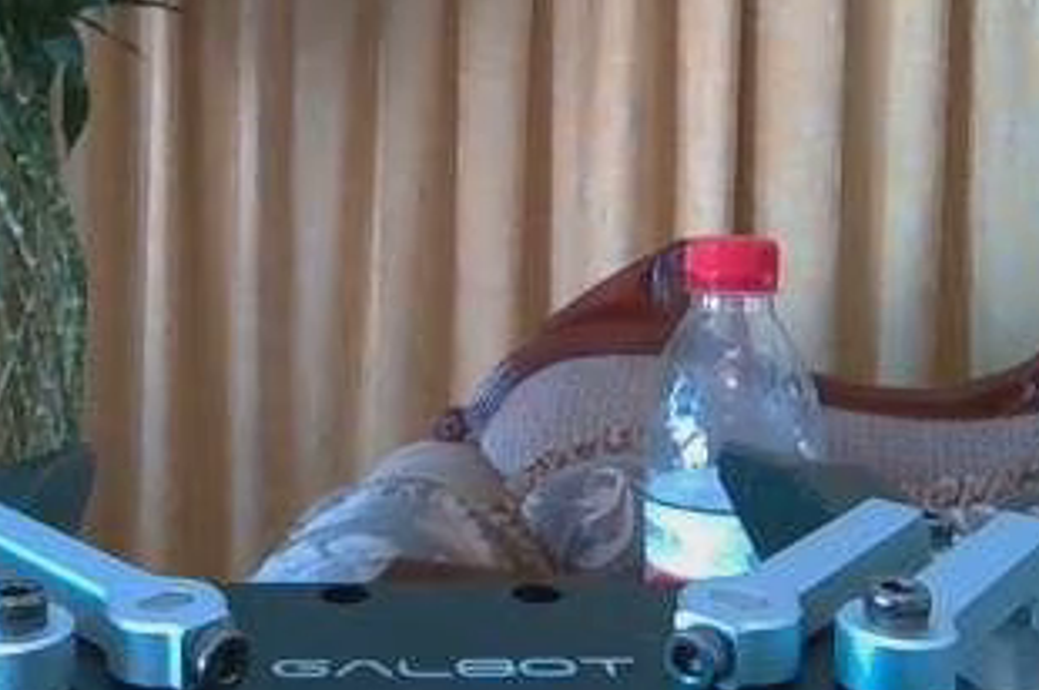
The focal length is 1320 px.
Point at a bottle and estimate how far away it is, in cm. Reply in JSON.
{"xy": [735, 383], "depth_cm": 46.1}
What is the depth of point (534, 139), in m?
2.476
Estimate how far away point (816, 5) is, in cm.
227.6
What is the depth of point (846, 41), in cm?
227.4
